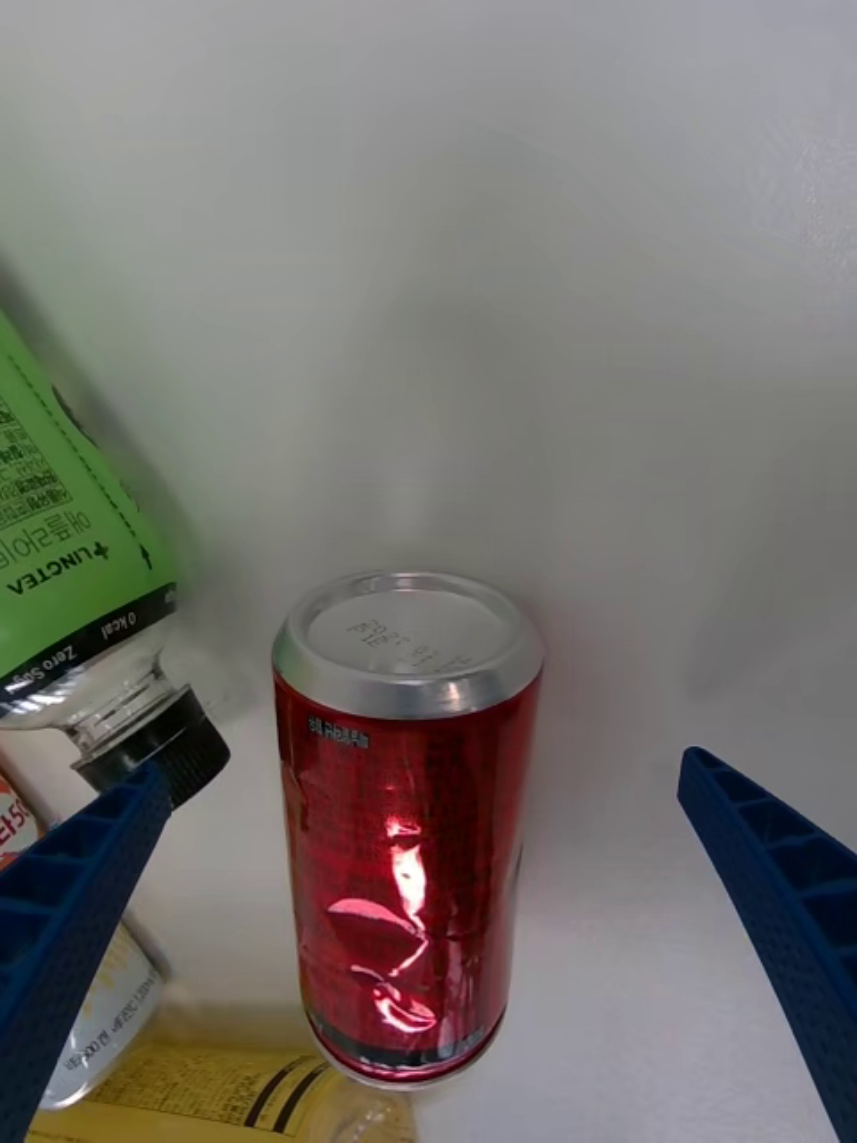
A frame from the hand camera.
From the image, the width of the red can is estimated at 0.047 metres.
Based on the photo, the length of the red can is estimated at 0.109 metres.
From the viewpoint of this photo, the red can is 0.123 metres away.
